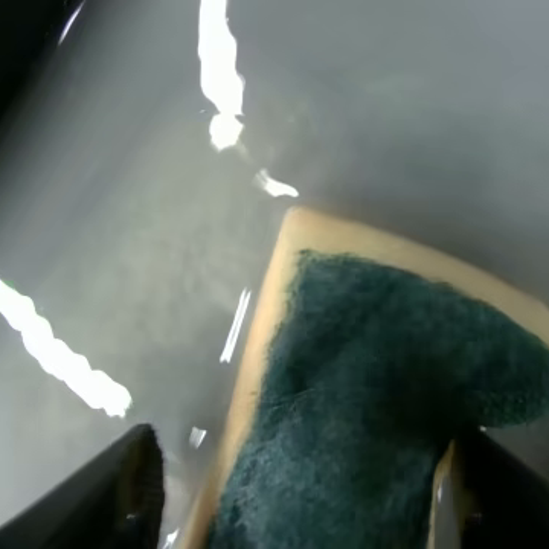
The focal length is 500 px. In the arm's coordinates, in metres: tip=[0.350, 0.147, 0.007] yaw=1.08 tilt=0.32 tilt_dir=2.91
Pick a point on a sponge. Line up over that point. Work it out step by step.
Sponge: pixel (383, 383)
Going straight down, the gripper lands at: (301, 451)
Offset right in the picture ≈ 0.014 m
Offset up in the picture ≈ 0.018 m
Picture right, in the arm's axes = (cos(yaw), sin(yaw)) = (cos(1.08), sin(1.08)) = (0.471, 0.882)
Picture up, in the arm's axes = (-sin(yaw), cos(yaw)) = (-0.882, 0.471)
Move = offset right * picture right + offset up * picture up = 0.014 * (0.471, 0.882) + 0.018 * (-0.882, 0.471) = (-0.009, 0.021) m
Target = tip + move = (0.350, 0.147) + (-0.009, 0.021) = (0.341, 0.168) m
Length of the move = sqrt((-0.009)^2 + 0.021^2) = 0.023 m
Lined up before the move (within 0.02 m)? 0.023 >= 0.02, so no
